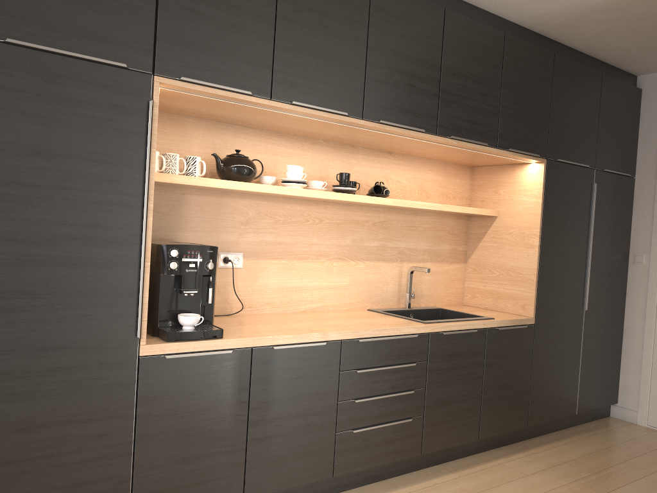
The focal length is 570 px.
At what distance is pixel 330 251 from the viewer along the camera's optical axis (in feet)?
11.4

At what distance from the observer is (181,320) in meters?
2.40

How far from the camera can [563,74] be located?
3793 millimetres

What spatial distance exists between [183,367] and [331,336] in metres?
0.76

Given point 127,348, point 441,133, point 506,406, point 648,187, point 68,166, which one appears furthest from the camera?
point 648,187

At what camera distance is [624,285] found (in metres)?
4.45

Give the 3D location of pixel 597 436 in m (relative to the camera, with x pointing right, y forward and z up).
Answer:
(1.91, 4.03, -1.35)

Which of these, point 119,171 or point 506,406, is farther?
point 506,406

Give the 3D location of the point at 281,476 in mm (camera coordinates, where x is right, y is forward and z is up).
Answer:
(-219, 2648, -1071)

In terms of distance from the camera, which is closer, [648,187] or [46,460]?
[46,460]

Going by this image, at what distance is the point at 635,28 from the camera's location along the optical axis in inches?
138

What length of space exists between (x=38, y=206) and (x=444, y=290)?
9.36ft

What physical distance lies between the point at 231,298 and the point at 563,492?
82.4 inches

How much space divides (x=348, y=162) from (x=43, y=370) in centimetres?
211

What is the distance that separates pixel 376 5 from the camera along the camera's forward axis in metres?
2.81

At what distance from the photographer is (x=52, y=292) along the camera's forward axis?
202 centimetres

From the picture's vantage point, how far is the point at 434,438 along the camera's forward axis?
3255 millimetres

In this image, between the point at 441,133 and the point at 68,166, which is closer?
the point at 68,166

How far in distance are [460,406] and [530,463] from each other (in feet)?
1.95

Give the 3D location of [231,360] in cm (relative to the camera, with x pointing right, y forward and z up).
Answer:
(-42, 246, -49)

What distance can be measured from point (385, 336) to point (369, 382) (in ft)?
0.83

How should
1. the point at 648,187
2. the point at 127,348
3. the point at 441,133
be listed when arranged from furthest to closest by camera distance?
the point at 648,187 → the point at 441,133 → the point at 127,348

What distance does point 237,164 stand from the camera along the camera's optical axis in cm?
282
